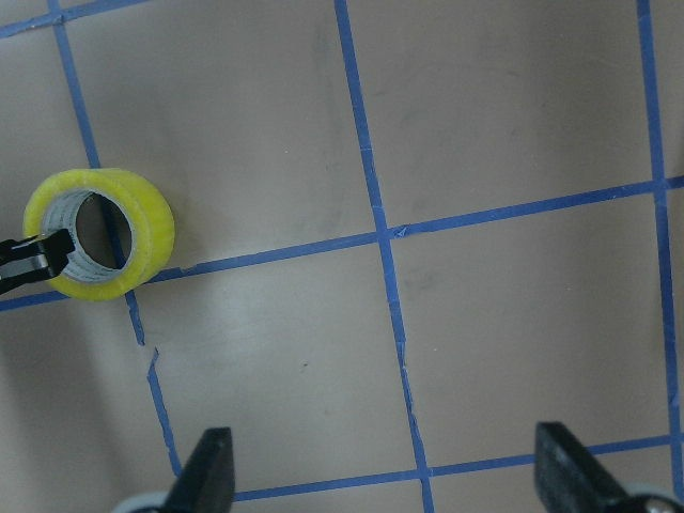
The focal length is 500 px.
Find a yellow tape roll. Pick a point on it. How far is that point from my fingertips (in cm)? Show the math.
Where the fingertips would meet: at (380, 435), depth ≈ 16.0 cm
Yellow tape roll: at (56, 202), depth ≈ 41.8 cm
Forward = object depth - fingertip depth = 41.8 - 16.0 = 25.8 cm
Right of the fingertips ≈ -25.5 cm
Down from the fingertips ≈ -10.3 cm
Distance = √(forward² + right² + down²) = √(25.8² + (-25.5)² + (-10.3)²) = 37.7 cm
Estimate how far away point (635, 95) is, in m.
0.409
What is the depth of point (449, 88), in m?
0.417
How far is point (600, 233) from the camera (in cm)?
43.3
